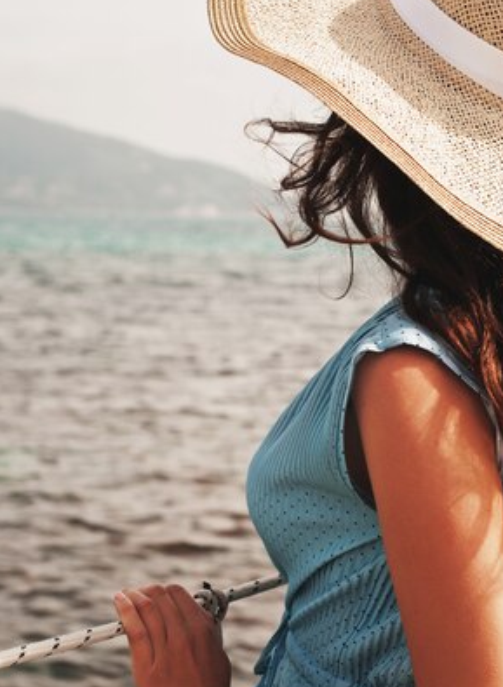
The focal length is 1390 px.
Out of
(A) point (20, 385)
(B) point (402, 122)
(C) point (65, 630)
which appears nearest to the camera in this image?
(B) point (402, 122)

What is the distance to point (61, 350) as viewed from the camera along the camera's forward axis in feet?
69.8

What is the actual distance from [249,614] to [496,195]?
264 inches

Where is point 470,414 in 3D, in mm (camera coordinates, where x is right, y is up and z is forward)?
(174, -57, 1099)

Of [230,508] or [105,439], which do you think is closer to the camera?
[230,508]

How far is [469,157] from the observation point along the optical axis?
3.96 feet

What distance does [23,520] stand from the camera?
32.0ft

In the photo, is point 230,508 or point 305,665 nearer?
point 305,665

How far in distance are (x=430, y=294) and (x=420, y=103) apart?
0.17 meters

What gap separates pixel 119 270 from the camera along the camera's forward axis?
1611 inches

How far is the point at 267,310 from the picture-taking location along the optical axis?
1156 inches

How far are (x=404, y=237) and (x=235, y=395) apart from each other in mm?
15581

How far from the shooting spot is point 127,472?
1169 centimetres

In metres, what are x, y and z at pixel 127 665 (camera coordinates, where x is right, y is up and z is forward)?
(-0.61, -1.58, 6.79)

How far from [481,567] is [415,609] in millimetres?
60

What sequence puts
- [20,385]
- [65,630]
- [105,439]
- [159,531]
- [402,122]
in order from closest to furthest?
[402,122] < [65,630] < [159,531] < [105,439] < [20,385]

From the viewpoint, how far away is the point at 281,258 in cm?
5159

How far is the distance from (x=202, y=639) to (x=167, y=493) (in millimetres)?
9564

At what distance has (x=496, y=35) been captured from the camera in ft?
4.01

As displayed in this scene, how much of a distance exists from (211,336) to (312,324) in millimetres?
4736

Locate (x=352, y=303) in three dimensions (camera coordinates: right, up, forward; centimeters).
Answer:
(268, 106, 3685)

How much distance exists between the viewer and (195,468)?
469 inches

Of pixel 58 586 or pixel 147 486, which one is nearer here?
pixel 58 586
